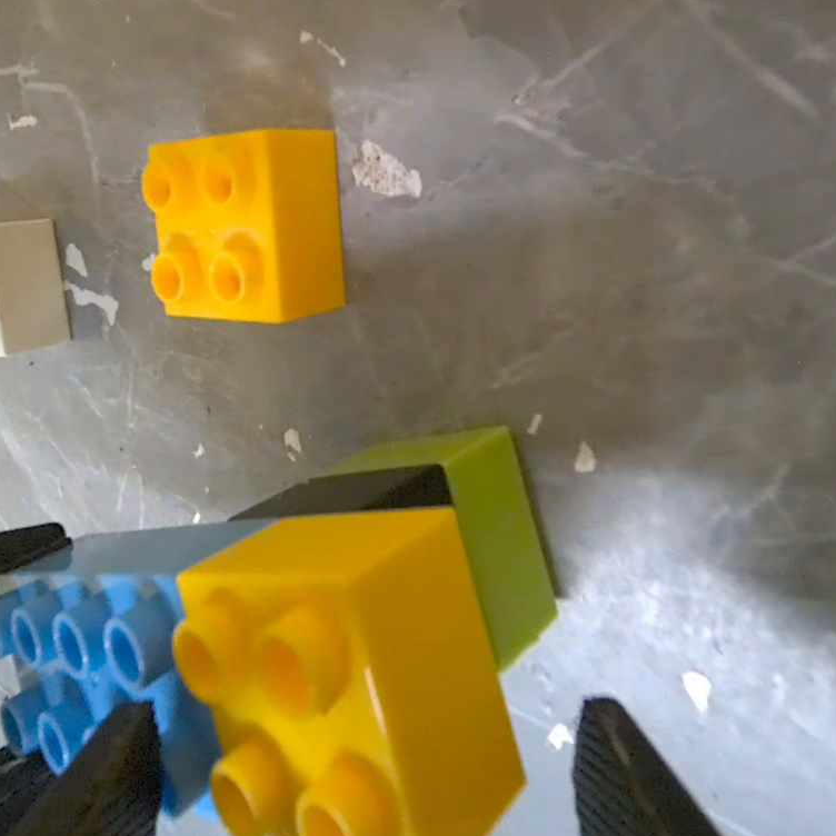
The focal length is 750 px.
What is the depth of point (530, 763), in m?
0.125
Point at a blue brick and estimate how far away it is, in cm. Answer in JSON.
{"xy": [85, 616], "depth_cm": 9.7}
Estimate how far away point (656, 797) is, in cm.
7.5
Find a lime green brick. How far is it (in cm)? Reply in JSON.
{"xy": [478, 458], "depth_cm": 11.1}
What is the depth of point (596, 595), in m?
0.112
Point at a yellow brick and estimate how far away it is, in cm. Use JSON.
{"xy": [388, 768], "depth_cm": 7.0}
